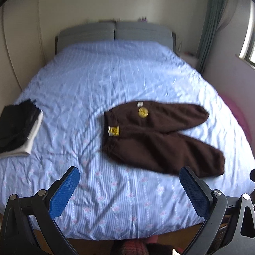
For the blue bedspread at (91, 82) and the spot at pixel (134, 191), how much farther from the camera is the first?
A) 35 cm
B) 57 cm
Answer: A
Depth-wise, the spot at pixel (127, 93) or the spot at pixel (88, 193): which comes first?
A) the spot at pixel (127, 93)
B) the spot at pixel (88, 193)
Answer: B
nearer the camera? the spot at pixel (55, 160) or the spot at pixel (180, 101)
A) the spot at pixel (55, 160)
B) the spot at pixel (180, 101)
Answer: A
Please give distance of the spot at pixel (174, 64) from the blue bedspread at (91, 82).
A) 169 cm
B) 41 cm
C) 84 cm
Answer: C
